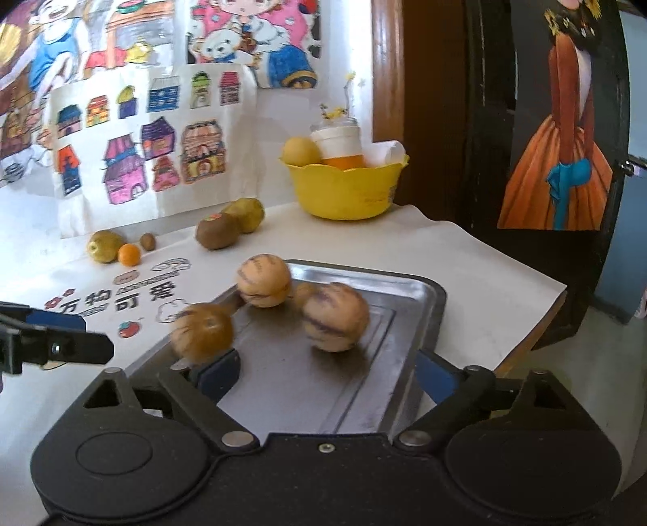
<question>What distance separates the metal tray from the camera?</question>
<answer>About 20.0 centimeters from the camera.</answer>
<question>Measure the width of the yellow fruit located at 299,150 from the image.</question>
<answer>5.6 centimeters</answer>
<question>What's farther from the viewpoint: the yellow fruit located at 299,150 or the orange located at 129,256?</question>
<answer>The more distant is the yellow fruit.</answer>
